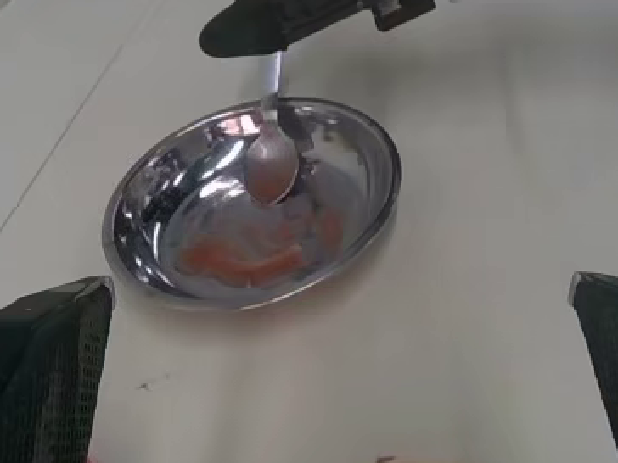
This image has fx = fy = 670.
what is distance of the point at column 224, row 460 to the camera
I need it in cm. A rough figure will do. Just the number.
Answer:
25
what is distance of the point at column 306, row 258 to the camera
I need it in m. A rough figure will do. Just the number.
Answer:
0.30
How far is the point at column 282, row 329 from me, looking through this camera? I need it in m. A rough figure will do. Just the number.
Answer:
0.28
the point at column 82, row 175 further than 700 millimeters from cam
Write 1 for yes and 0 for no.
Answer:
0
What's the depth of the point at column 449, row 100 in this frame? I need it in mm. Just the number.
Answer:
366
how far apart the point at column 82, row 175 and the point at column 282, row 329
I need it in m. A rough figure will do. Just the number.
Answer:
0.19
